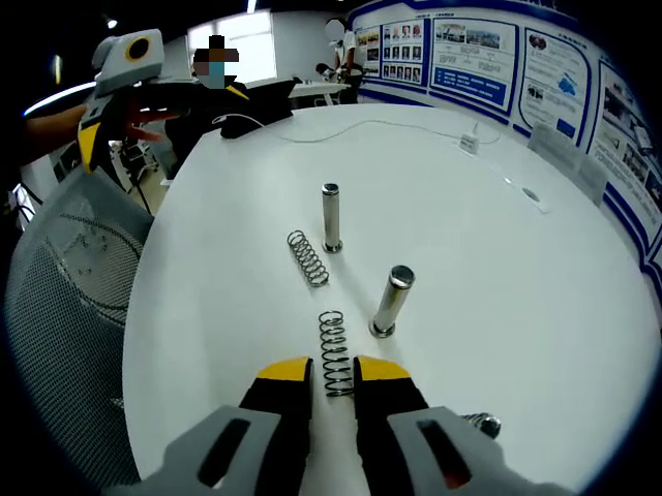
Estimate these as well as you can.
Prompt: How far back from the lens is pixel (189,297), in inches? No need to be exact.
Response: I'd estimate 6 inches.

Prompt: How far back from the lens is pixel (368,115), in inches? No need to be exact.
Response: I'd estimate 21 inches.

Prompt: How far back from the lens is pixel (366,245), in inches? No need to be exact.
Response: I'd estimate 7 inches.

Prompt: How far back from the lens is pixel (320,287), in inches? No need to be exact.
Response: I'd estimate 6 inches.

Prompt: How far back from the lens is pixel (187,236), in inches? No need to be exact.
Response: I'd estimate 8 inches.

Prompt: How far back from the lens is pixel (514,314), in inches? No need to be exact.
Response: I'd estimate 5 inches.

